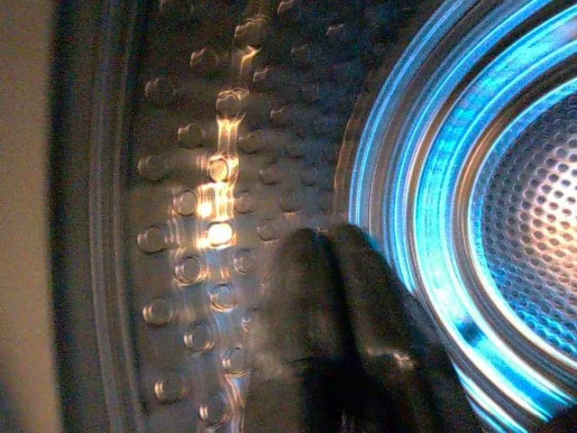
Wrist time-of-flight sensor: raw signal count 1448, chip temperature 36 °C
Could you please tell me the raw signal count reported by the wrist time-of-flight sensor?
The wrist time-of-flight sensor reports a raw signal count of 1448.
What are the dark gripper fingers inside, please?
A shiny metal drum
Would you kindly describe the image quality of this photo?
The photo is somewhat grainy and soft, with bright reflections on the metal and dark areas around the gripper.
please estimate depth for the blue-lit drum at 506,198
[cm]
45.2 centimeters
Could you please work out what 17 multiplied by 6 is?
102
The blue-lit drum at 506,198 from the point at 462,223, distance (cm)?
6.2 centimeters
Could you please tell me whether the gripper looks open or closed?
Closed, or very nearly so
